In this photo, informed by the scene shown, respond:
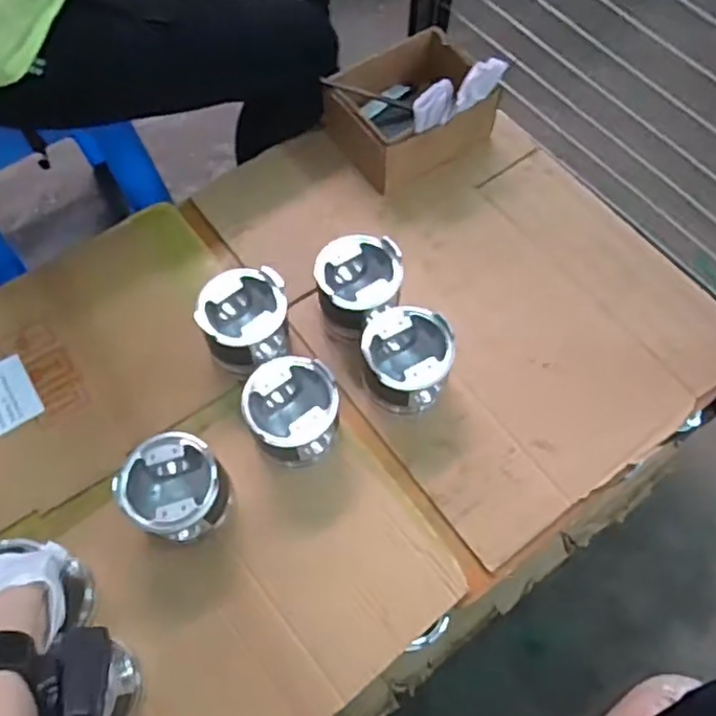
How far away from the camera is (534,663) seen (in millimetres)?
984

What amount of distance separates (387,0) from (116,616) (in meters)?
1.443

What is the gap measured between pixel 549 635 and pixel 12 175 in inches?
49.01

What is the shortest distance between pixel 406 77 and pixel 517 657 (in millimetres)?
877

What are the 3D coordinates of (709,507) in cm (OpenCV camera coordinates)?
(55.2, 23.4, 102.8)

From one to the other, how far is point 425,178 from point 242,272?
322 mm

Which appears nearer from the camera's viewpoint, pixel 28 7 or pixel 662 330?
pixel 28 7

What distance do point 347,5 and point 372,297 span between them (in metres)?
1.116

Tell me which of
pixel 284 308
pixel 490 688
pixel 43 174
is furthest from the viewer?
pixel 43 174

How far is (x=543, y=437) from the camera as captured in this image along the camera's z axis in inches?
29.90

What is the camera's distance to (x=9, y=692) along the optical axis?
39.3 cm

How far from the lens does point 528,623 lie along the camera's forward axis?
1.015 metres

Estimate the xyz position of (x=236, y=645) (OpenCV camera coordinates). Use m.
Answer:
(-0.124, 0.293, 0.667)

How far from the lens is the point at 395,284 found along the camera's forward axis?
0.742 meters

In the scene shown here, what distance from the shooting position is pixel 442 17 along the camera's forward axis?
3.191 feet

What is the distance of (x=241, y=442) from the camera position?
76.6 centimetres

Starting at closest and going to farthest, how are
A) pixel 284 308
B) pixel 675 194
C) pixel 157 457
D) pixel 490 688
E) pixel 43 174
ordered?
1. pixel 157 457
2. pixel 284 308
3. pixel 675 194
4. pixel 490 688
5. pixel 43 174

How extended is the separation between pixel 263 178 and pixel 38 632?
2.032 ft

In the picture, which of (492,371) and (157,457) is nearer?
(157,457)

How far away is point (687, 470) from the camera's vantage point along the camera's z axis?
40.96 inches

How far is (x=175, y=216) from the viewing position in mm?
888

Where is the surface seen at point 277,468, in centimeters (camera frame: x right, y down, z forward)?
(-9.1, 12.6, 74.5)

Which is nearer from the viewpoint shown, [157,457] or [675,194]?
[157,457]
